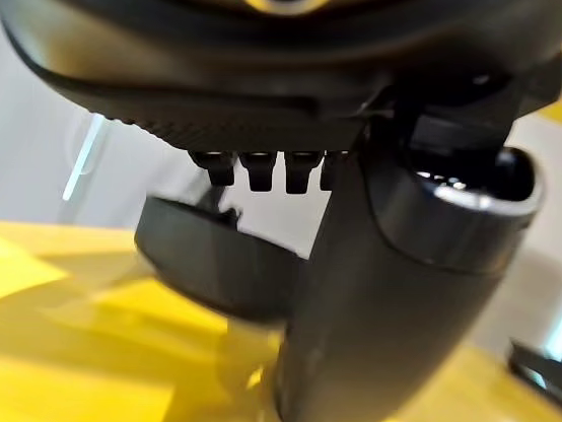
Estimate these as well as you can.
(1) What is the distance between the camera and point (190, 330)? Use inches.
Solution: Somewhere near 4.7 in.
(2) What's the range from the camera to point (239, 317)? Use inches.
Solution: Roughly 4.9 in.
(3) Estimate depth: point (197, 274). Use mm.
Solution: Its depth is about 136 mm.
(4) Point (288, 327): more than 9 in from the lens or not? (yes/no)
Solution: no
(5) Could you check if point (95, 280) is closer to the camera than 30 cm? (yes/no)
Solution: yes
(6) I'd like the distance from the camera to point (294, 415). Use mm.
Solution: The depth is 91 mm.
